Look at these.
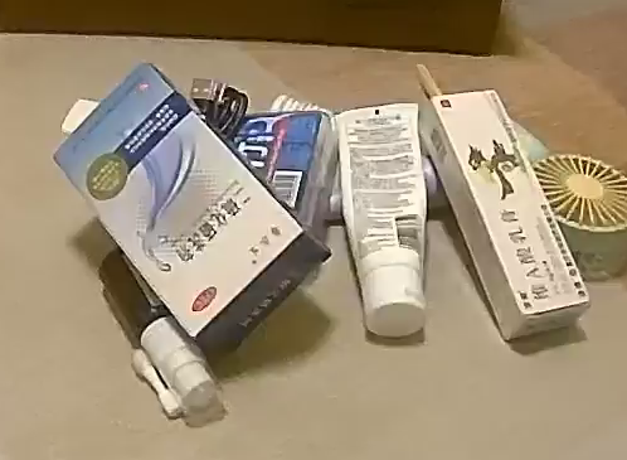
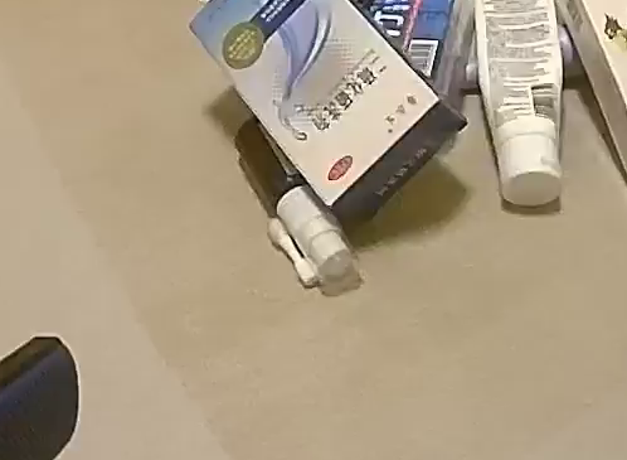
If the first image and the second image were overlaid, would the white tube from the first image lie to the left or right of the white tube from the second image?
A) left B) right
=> A)
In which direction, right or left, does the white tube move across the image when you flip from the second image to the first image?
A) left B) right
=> A)
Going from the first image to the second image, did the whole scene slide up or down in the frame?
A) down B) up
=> B)
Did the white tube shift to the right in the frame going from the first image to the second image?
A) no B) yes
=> B)
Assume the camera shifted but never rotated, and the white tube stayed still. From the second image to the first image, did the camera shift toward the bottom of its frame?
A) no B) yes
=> A)
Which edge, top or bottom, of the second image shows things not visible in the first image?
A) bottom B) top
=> A)
